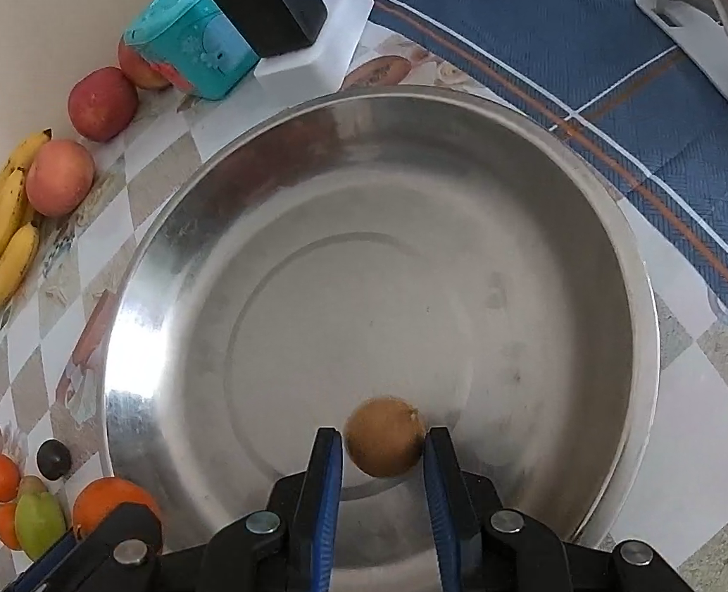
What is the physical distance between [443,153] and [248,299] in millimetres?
112

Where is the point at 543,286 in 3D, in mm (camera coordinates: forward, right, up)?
(149, 66, 4)

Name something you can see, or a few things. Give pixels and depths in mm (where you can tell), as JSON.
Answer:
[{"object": "stand", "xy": [699, 48]}, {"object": "small brown longan", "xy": [384, 437], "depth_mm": 120}]

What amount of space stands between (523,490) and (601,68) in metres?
0.20

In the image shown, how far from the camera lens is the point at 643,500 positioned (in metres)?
0.11

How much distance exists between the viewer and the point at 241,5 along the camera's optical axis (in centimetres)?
19.1

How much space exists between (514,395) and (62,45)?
1.684 feet

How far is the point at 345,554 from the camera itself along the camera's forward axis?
0.14m

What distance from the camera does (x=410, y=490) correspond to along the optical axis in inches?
5.63

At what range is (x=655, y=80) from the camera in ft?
0.54

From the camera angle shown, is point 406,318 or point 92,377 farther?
point 92,377

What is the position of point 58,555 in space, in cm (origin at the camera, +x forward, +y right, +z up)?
(10.6, -11.3, -9.0)

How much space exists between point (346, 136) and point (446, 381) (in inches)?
4.73

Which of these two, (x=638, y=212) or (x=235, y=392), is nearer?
(x=638, y=212)

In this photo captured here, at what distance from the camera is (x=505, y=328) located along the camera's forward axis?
15.2 centimetres

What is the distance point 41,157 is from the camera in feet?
0.95

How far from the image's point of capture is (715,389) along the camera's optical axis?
0.11 metres

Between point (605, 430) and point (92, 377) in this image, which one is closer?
point (605, 430)
